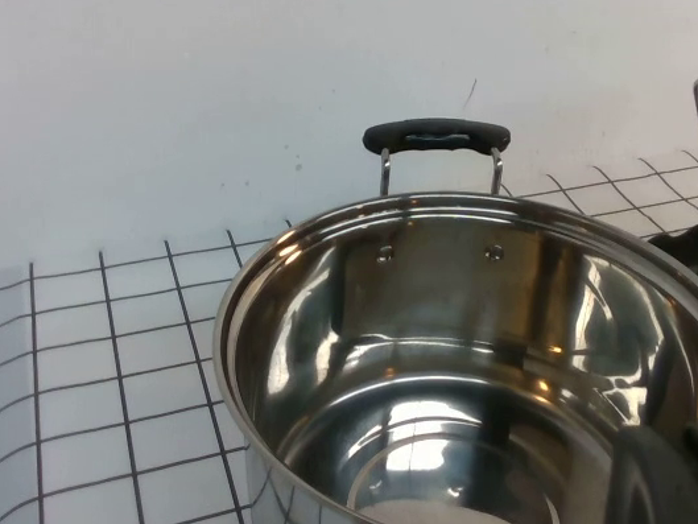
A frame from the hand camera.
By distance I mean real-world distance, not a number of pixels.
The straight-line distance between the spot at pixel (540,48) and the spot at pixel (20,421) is 19.4 inches.
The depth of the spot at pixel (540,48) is 26.7 inches.
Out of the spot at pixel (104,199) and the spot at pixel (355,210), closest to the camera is the spot at pixel (355,210).
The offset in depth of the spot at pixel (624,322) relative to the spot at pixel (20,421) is -2.9 inches.
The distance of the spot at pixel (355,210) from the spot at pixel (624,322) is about 6.1 inches.
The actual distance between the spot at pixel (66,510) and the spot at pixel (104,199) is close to 10.2 inches.
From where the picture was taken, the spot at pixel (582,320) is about 17.4 inches away.
